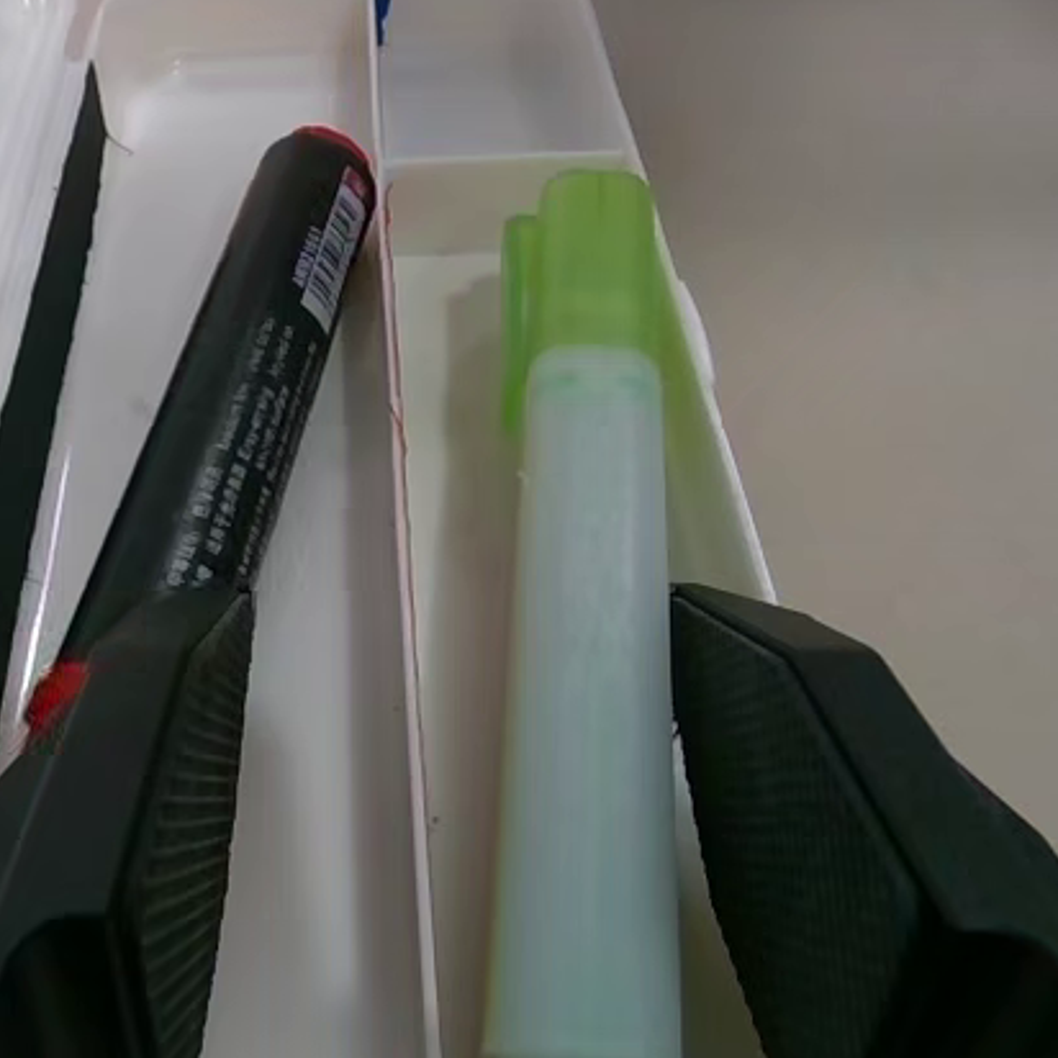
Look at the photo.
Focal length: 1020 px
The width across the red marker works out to 1.7cm.
